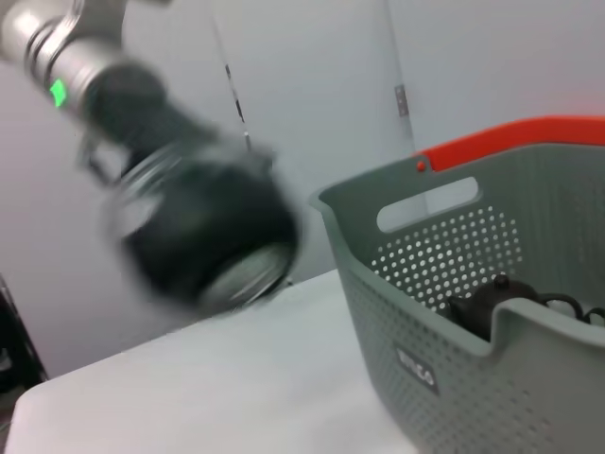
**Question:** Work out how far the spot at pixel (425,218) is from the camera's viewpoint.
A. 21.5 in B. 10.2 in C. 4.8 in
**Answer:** A.

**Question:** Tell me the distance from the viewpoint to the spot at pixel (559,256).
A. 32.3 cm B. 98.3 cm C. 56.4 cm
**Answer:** C.

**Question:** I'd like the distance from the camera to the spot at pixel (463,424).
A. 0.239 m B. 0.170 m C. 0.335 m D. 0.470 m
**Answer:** C.

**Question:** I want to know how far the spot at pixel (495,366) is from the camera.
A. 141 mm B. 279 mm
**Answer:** B.

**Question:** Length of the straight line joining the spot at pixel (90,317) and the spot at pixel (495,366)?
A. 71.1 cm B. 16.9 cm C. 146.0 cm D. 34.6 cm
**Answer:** A.

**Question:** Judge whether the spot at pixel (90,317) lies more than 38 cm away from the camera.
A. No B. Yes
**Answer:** B.

